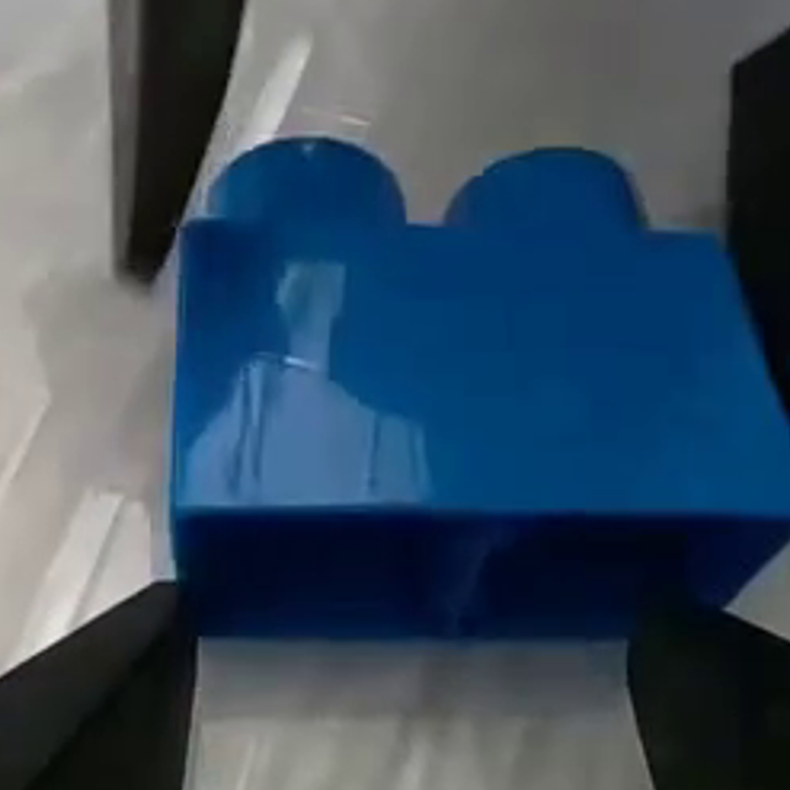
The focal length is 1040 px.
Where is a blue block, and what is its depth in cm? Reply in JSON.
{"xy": [487, 455], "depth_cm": 10.0}
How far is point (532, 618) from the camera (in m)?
0.12
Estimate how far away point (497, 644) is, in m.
0.13
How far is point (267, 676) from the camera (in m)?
0.12
